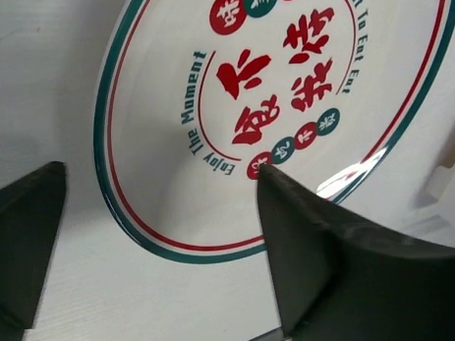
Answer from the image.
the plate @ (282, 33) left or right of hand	right
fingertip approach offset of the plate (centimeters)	6.6
